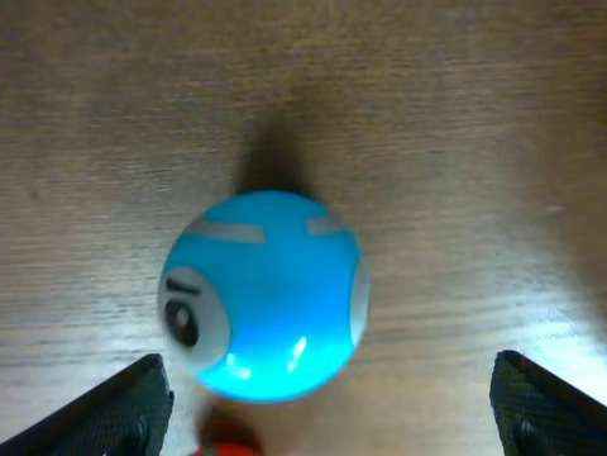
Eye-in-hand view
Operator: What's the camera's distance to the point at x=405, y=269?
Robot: 15 cm
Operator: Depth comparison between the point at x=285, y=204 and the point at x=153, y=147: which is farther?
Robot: the point at x=153, y=147
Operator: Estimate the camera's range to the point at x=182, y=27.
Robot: 13 cm
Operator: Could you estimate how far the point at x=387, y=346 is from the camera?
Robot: 17 cm
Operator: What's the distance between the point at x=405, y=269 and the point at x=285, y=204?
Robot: 6 cm
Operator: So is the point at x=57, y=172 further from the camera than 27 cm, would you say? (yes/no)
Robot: no
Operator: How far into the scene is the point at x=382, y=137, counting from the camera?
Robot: 14 cm
